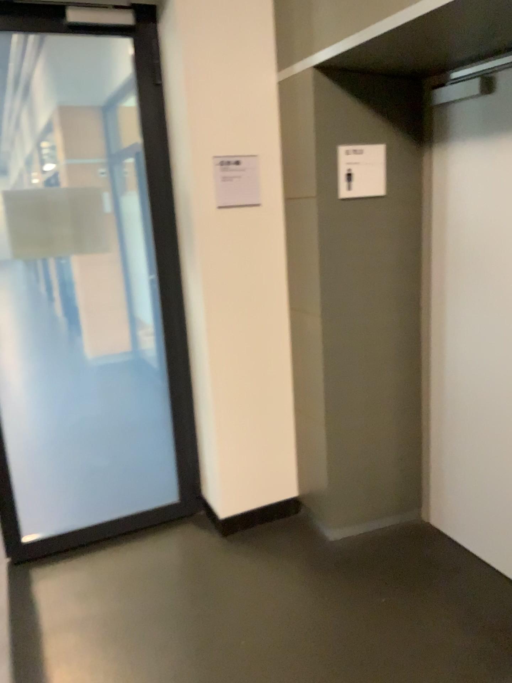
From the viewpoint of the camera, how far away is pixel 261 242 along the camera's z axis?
265 centimetres

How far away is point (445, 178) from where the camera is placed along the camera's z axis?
2.39 metres

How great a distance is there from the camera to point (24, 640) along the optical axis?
220cm

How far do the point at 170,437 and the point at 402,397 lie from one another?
45.9 inches

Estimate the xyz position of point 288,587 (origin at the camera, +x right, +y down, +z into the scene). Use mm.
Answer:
(140, 1065, 2412)

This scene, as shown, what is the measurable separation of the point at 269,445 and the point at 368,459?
0.49 meters

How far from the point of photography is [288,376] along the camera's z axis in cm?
283

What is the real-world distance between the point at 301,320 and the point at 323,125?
896 mm

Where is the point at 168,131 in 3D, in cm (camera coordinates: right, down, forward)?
(-40, -94, 264)

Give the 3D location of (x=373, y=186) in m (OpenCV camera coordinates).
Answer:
(0.50, -0.62, 2.42)

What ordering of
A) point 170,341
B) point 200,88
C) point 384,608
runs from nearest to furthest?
point 384,608
point 200,88
point 170,341

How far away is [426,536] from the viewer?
107 inches

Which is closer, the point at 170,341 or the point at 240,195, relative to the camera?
the point at 240,195

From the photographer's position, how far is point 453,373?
2514mm

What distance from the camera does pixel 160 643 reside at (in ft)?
7.04

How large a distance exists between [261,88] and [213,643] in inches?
89.2

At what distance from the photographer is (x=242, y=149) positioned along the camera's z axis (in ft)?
8.30

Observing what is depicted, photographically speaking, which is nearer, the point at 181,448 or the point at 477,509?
the point at 477,509

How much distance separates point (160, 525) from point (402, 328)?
157 cm

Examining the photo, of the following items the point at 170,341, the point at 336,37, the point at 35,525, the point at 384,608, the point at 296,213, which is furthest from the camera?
the point at 35,525

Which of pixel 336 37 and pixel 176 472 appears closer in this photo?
pixel 336 37

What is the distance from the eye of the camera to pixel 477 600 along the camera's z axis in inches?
88.6

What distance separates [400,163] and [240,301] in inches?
36.4
